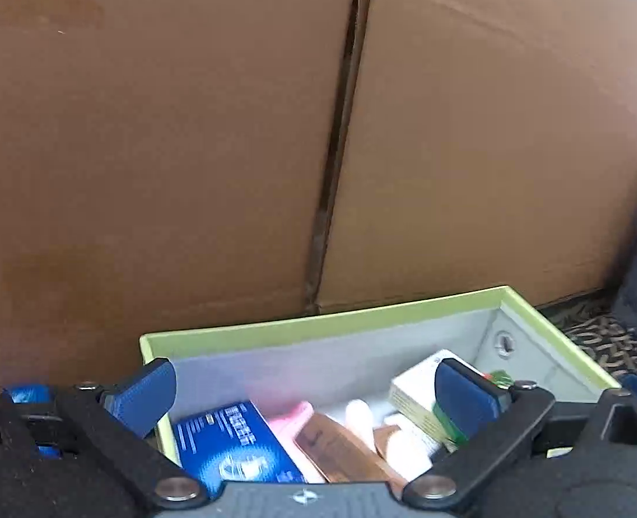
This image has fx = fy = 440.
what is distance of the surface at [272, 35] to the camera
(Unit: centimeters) 21.2 cm
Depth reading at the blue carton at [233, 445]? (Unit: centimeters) 21.9 cm
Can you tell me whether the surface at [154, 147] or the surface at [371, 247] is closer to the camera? the surface at [154, 147]
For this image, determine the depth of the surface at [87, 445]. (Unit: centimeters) 7.0 cm
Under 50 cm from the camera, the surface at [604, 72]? yes
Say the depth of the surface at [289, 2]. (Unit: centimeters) 20.6 cm
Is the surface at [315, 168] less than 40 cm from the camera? yes
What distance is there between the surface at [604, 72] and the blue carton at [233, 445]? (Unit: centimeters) 45.3 cm
